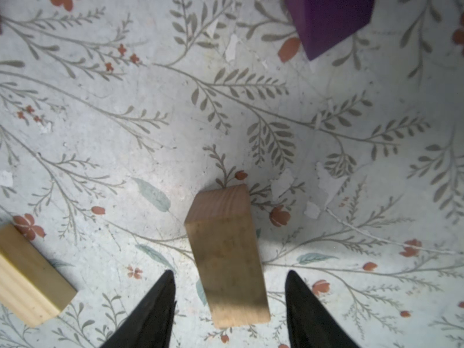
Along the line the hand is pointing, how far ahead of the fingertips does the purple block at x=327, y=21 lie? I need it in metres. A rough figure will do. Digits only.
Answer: 0.03
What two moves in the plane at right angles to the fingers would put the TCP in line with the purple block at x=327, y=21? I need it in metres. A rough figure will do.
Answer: right by 0.04, up by 0.10
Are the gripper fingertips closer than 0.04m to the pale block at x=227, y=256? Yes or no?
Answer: Yes.
